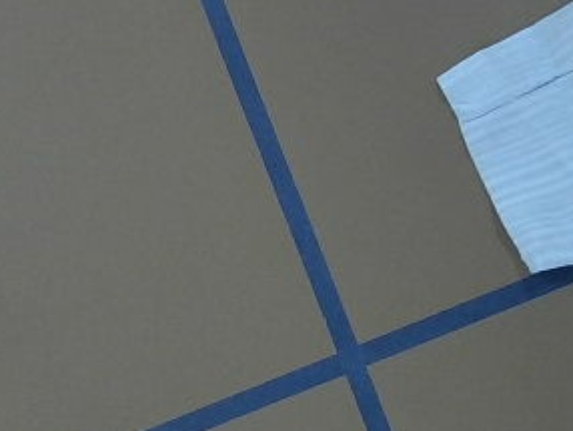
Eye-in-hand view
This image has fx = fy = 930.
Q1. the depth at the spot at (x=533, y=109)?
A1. 407mm.

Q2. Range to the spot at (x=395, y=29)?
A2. 423mm.

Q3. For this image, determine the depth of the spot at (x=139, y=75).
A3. 443mm.

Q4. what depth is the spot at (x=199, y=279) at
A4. 430mm.

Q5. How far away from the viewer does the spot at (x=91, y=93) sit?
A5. 446mm.

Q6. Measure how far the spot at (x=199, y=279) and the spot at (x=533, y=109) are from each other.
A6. 169mm.

